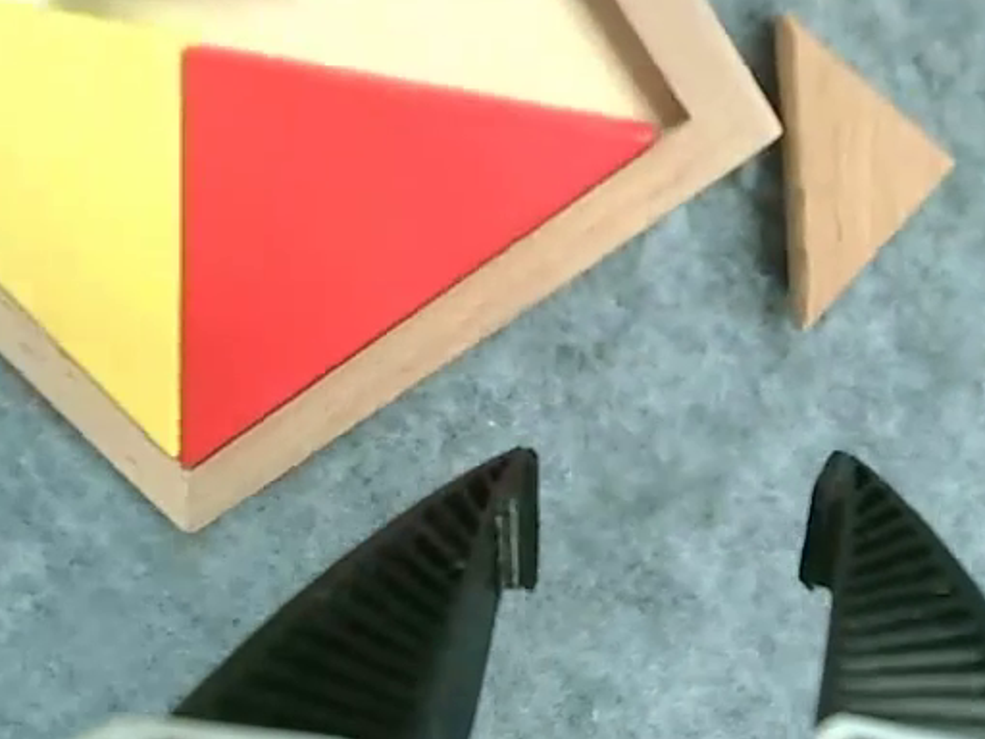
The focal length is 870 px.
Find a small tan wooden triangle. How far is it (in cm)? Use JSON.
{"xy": [864, 166], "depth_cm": 13.0}
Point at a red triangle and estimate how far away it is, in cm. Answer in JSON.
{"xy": [347, 195], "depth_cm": 13.0}
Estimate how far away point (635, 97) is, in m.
0.129
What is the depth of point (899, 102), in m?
0.135
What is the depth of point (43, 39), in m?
0.121
